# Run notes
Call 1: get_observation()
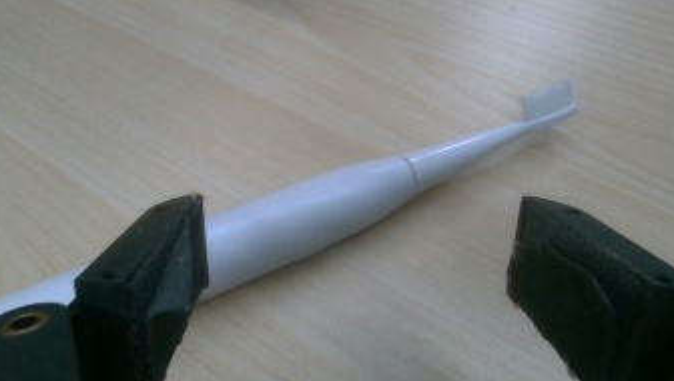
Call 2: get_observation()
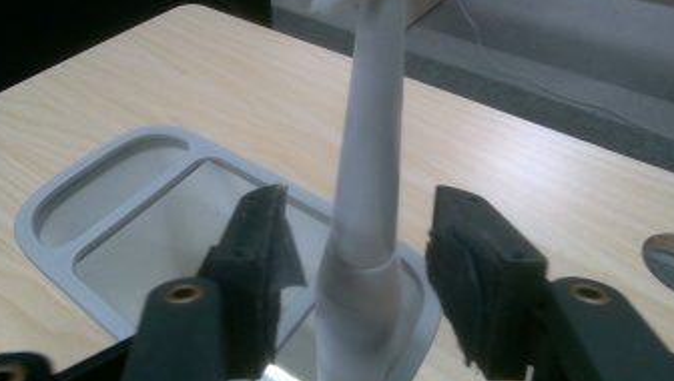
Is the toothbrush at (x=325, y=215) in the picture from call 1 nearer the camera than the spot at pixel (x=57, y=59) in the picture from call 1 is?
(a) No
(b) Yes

b

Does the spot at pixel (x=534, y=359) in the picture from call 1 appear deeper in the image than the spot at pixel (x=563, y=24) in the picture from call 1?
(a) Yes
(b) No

b

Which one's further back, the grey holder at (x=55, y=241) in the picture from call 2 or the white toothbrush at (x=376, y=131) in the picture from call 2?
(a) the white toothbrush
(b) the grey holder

b

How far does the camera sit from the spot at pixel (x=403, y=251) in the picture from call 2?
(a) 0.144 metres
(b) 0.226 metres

a

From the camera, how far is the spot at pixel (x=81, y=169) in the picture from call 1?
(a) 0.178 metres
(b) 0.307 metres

a

